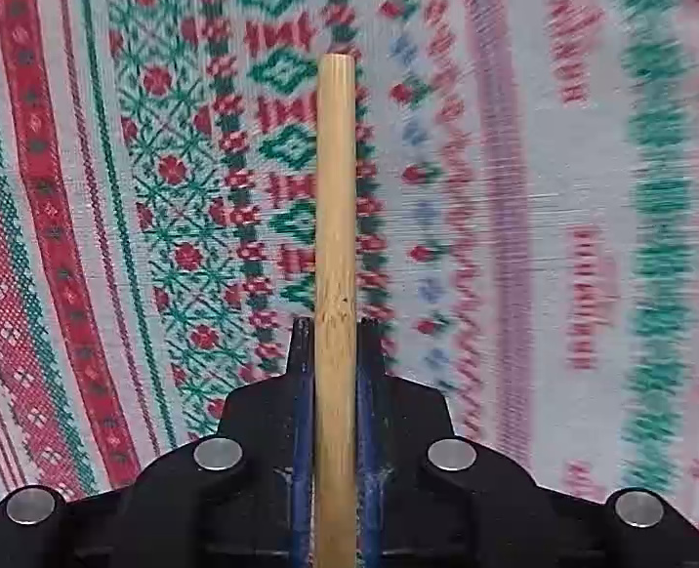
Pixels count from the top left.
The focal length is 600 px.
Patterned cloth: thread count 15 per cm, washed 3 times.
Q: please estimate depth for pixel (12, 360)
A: 14.7 centimetres
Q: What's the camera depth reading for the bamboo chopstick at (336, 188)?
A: 10.4 centimetres
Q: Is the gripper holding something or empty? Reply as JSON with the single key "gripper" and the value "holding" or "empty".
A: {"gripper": "holding"}
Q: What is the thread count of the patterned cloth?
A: 15 per cm
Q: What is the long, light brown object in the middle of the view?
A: It is a wooden stick.
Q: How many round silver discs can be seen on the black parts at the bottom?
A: There are four round silver discs.
